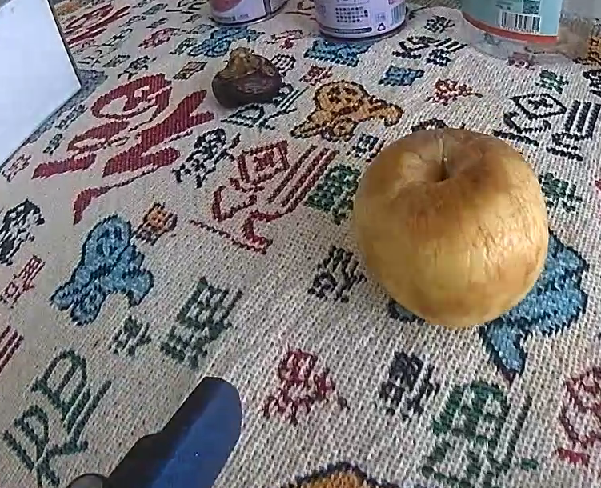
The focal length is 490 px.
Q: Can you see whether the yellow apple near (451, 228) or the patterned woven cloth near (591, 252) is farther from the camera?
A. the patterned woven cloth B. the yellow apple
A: A
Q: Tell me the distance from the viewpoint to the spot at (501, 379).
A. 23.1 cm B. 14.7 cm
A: B
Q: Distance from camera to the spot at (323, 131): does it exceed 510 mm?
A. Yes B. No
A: B
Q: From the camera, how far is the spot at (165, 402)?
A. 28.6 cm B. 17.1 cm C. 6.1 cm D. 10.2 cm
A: B
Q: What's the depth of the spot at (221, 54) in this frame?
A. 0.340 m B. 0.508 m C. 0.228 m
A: A
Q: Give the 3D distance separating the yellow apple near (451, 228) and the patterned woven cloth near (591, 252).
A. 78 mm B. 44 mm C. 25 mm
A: A
